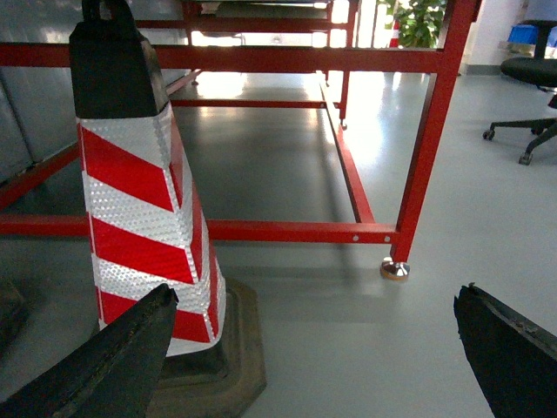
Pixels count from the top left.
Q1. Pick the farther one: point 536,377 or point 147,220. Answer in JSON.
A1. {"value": "point 147,220"}

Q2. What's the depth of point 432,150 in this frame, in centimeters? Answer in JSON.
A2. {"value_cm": 73.7}

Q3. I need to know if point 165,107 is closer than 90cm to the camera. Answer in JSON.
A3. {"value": true}

